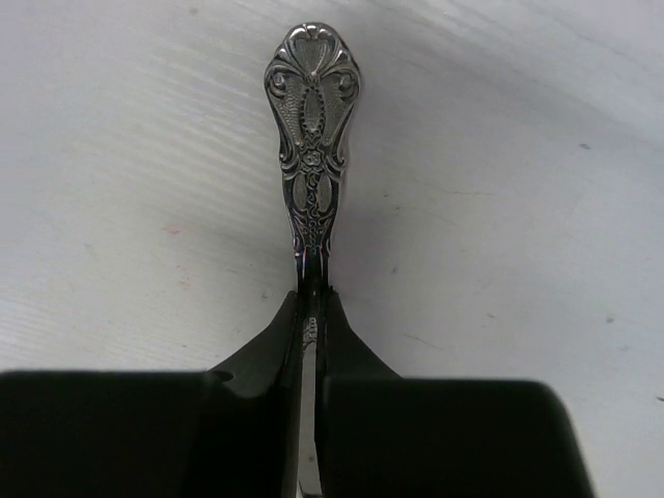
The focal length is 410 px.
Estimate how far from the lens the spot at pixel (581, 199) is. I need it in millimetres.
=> about 125 millimetres
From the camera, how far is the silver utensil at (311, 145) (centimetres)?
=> about 11.7 centimetres
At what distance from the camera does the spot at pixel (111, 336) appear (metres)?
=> about 0.165 metres
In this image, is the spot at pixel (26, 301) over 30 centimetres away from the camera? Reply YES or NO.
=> NO
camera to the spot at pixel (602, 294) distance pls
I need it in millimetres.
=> about 141 millimetres
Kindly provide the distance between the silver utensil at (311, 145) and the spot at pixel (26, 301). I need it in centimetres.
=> about 13.1 centimetres
